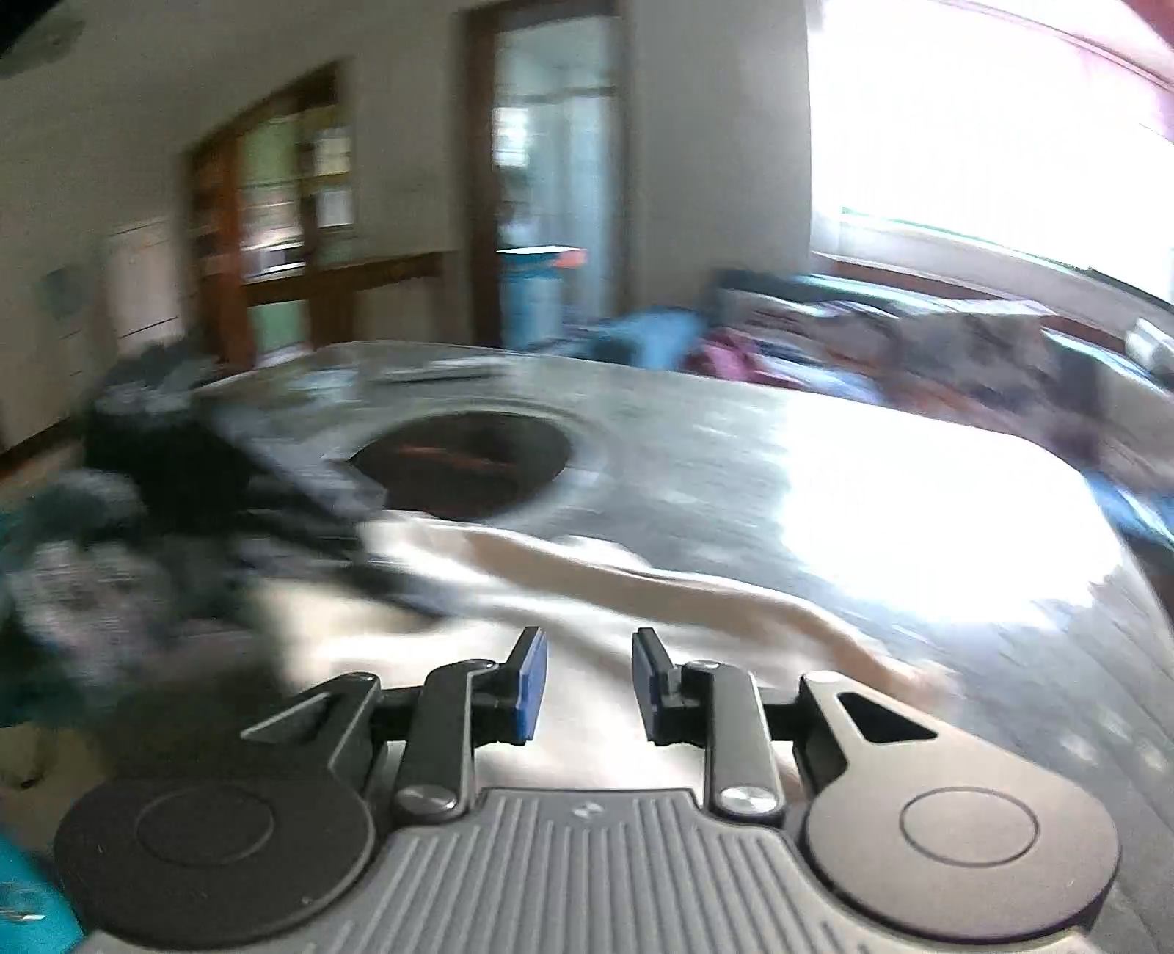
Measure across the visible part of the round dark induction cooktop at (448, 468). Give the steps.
Real size ≈ 17.1 cm
Opposite edges: (373, 479), (571, 452)
Size in the image = √((571 - 373)² + (479 - 452)²) = 200 px
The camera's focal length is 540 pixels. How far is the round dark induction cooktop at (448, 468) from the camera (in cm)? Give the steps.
Depth = focal length · real size / size in the image = 540 · 17.1 / 200 = 46.2 cm
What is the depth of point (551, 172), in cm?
352.5
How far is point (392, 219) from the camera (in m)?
2.292
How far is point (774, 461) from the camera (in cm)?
44.8
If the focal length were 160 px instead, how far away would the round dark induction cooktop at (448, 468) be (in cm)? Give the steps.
Depth = focal length · real size / size in the image = 160 · 17.1 / 200 = 13.7 cm
